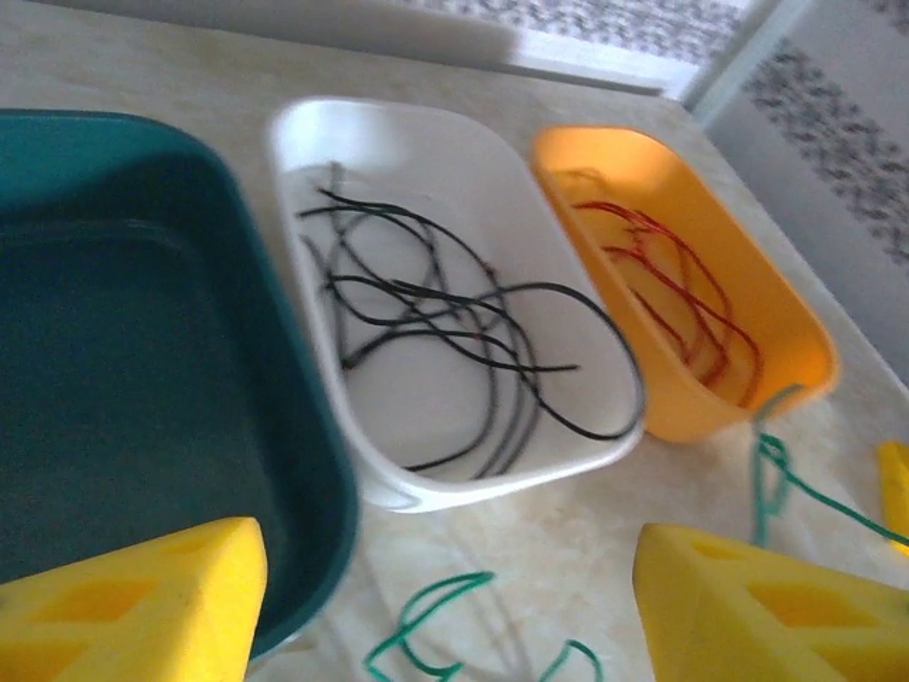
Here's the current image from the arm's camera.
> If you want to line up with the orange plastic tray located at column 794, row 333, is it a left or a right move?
right
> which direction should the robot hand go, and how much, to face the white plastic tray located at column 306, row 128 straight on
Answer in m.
left: 0.083, then up: 0.043
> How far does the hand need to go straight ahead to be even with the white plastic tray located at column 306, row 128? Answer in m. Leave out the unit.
0.275
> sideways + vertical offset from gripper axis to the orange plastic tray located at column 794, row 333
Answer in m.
right: 0.249, then down: 0.095
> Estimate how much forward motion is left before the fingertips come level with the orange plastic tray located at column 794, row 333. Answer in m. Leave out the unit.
0.295
